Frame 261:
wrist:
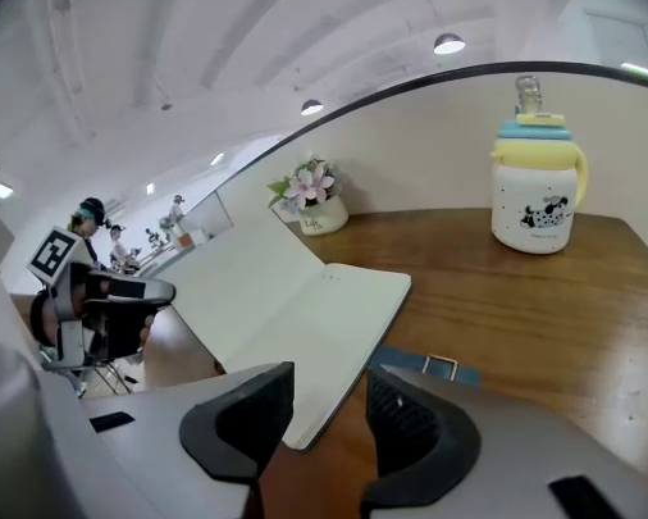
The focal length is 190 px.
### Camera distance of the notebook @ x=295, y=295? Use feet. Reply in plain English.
Maybe 1 foot.

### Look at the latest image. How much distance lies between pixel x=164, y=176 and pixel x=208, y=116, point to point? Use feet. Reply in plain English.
5 feet or so.

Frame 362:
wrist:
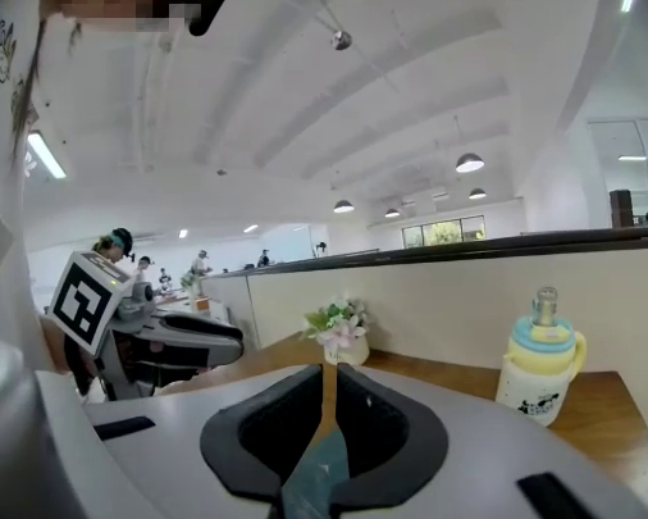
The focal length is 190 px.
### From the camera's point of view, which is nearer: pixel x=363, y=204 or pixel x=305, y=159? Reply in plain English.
Pixel x=305, y=159 sits closer.

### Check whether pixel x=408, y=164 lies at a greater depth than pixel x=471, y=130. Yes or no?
yes

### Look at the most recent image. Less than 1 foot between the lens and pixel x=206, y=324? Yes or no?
yes

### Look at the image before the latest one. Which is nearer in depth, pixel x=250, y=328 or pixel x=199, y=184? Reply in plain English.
That's pixel x=250, y=328.

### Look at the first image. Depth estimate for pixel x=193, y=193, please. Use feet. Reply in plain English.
The depth is 13 feet.

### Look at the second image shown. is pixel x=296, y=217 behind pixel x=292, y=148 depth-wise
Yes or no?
yes

